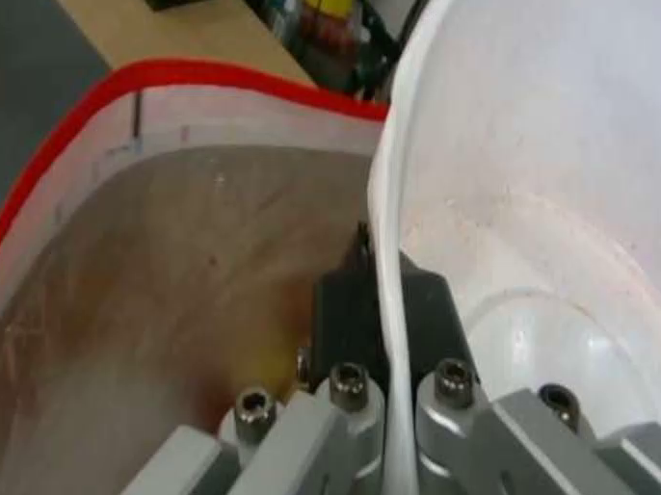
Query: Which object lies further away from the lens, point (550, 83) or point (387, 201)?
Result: Point (550, 83).
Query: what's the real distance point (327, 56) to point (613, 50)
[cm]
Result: Around 84.8 centimetres.
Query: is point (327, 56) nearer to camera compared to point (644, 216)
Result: No.
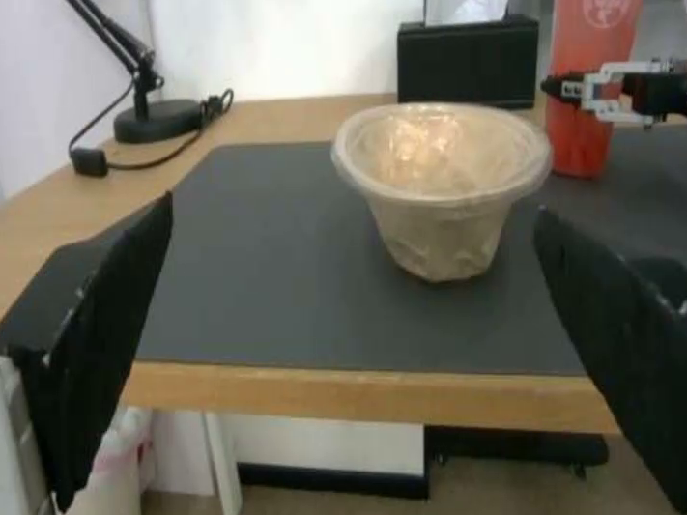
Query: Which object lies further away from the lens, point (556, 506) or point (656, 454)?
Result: Point (556, 506).
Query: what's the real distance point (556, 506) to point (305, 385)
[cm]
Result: Around 107.5 centimetres.
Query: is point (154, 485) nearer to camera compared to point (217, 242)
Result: No.
